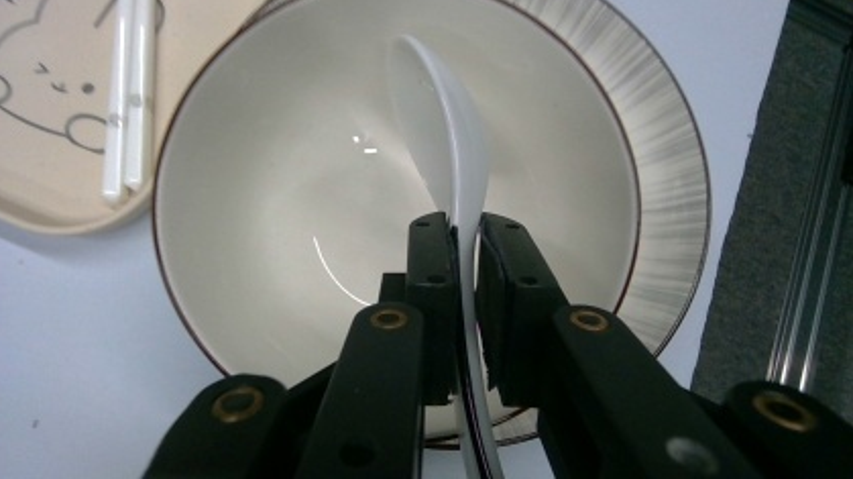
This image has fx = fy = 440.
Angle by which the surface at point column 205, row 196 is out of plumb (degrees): 9
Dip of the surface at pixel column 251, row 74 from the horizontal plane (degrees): 75
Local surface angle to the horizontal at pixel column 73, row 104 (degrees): 1
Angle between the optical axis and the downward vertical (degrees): 12
